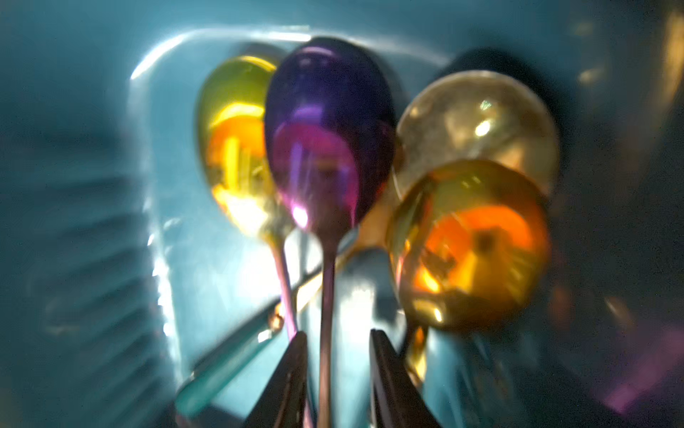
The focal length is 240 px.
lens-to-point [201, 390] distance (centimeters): 13.4
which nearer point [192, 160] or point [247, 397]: point [192, 160]
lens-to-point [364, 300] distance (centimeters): 10.2
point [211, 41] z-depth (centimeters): 8.3
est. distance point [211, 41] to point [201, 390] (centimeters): 16.0
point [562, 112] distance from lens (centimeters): 7.3
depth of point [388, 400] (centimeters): 6.6
